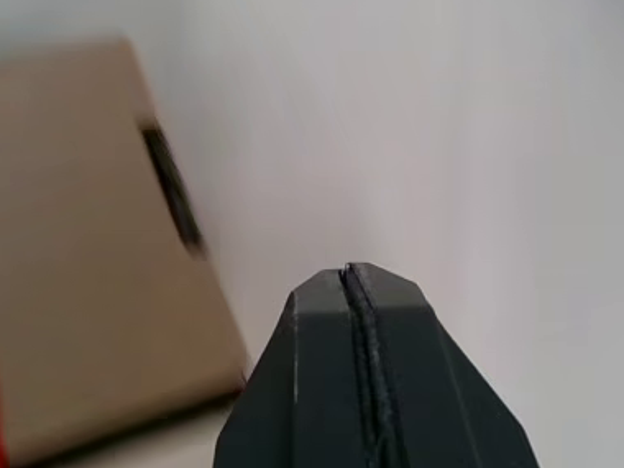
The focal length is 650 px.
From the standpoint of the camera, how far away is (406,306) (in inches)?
3.01

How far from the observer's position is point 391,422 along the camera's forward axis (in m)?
0.062

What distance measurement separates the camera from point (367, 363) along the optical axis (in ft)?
0.228

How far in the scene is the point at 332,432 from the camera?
6.1 cm
